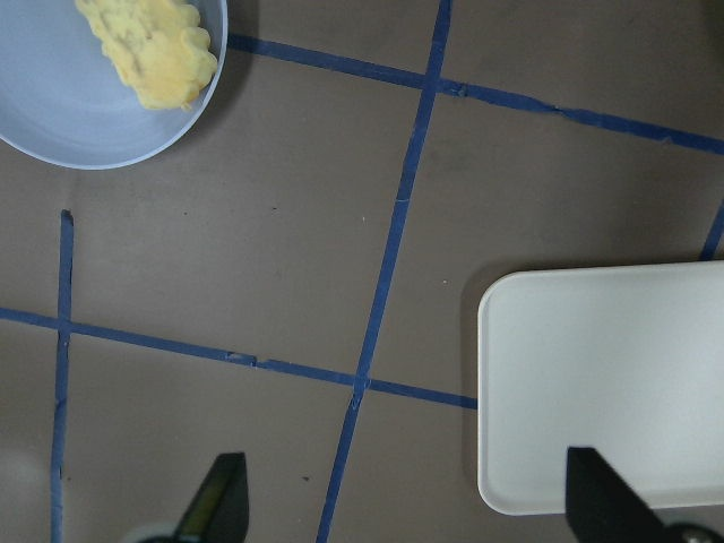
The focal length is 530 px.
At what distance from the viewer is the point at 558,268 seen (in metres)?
0.401

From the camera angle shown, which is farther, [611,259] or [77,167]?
[611,259]

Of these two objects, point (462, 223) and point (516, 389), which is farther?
point (516, 389)

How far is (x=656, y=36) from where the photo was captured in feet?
1.159

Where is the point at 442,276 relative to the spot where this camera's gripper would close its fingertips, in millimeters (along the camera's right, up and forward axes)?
(49, 54, 244)

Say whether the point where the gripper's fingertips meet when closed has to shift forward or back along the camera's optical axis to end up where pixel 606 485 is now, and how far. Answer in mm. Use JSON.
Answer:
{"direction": "back", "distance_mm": 38}

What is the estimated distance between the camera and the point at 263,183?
38.7cm

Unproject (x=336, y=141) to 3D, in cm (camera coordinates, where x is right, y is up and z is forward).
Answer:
(-2.0, 9.3, 37.7)

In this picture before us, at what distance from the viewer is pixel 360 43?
35.8 cm

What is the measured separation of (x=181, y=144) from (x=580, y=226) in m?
0.299

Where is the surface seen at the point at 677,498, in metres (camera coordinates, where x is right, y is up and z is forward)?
(0.270, -0.196, 0.451)

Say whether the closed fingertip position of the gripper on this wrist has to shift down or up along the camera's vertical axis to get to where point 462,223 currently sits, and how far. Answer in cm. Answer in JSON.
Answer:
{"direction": "up", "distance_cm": 9.4}

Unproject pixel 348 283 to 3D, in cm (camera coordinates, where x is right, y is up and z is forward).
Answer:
(-1.2, -0.9, 40.8)

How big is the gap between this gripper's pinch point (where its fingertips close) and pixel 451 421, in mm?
295

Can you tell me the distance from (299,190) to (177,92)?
0.105 meters

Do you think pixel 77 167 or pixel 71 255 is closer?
pixel 77 167

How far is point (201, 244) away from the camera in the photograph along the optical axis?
401 millimetres

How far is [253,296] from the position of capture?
0.412 metres

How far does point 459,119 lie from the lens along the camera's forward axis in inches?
14.61

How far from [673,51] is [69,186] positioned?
440mm

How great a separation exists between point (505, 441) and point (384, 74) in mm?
309

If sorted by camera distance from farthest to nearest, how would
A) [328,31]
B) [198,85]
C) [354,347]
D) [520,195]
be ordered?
[354,347], [520,195], [328,31], [198,85]

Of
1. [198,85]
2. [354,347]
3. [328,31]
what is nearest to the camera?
[198,85]

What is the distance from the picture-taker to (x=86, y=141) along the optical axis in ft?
1.224

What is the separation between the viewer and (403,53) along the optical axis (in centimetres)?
35.9

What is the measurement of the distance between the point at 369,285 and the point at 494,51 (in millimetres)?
189

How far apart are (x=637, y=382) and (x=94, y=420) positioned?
0.453 meters
